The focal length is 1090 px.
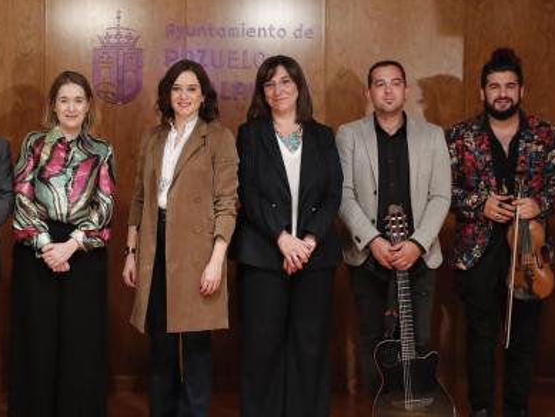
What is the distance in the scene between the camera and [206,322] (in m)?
4.47

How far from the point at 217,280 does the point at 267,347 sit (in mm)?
386

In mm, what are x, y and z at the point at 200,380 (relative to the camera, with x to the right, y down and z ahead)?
(-321, 719, 4540)

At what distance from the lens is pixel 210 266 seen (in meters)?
4.46

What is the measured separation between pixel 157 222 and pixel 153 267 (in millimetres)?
190

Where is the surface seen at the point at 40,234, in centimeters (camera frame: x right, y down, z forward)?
(-96, 11, 435)

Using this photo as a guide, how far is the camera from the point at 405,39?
6.29 m

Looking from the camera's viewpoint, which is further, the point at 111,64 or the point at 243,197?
the point at 111,64

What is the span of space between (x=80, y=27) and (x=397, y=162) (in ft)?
7.28

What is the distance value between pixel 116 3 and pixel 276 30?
0.91 metres

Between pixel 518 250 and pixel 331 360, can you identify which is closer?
pixel 518 250

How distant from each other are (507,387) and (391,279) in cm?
75

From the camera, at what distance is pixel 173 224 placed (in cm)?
444

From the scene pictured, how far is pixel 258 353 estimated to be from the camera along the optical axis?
4603 mm

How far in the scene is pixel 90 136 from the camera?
14.8 feet

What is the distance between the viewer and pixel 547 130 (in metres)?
4.90

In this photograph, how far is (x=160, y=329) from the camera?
178 inches

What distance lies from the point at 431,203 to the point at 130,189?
2.04 meters

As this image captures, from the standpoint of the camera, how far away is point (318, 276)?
15.2 ft

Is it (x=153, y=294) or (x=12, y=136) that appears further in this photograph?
(x=12, y=136)

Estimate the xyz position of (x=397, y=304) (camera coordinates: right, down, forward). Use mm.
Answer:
(509, 413, 4729)
